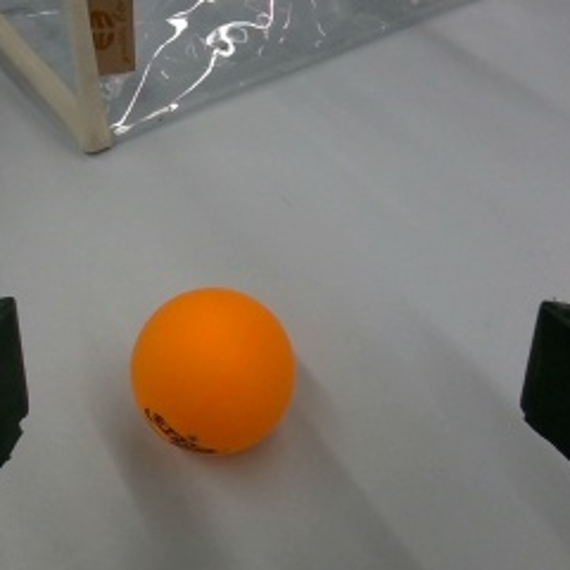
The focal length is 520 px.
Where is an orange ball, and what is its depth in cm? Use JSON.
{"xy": [210, 352], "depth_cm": 11.1}
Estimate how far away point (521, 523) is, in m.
0.126
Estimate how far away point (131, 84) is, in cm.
23.1
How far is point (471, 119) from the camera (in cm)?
22.0
